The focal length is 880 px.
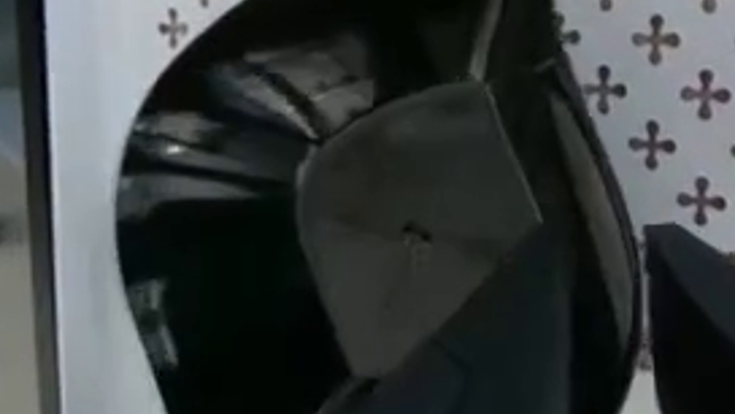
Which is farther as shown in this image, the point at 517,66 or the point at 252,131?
the point at 252,131

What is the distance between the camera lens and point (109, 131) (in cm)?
18.9

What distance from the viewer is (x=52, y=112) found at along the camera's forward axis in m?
0.19

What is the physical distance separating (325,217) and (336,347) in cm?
2.2

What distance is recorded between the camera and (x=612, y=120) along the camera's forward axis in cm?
13.2

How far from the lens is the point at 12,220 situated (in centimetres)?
164.1

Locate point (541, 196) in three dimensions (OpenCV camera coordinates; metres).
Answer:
(0.025, -0.002, 0.125)

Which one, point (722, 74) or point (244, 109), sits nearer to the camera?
point (722, 74)

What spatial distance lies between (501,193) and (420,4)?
3.1 cm

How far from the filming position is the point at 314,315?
0.15 metres

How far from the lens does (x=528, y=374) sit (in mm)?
69

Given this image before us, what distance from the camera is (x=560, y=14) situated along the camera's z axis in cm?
13.3

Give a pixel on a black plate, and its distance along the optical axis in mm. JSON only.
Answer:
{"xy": [331, 182], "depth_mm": 147}

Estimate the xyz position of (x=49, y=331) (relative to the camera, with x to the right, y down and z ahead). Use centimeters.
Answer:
(-6.4, 2.5, 20.1)

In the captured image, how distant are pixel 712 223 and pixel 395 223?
49 millimetres

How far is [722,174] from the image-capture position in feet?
0.41

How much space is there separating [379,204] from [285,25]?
32 millimetres
